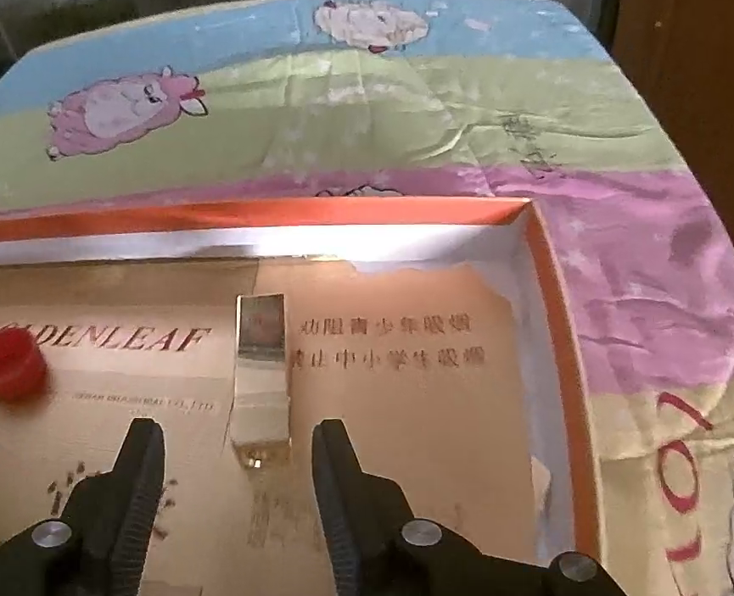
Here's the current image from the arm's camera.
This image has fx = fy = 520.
[INFO] range to the patterned cloth located at 422,100 (inches): 11.7
[INFO] true distance the patterned cloth located at 422,100 to the orange-rimmed tray located at 557,312 (inches): 7.0
[INFO] range to pixel 673,383 (inches): 7.3
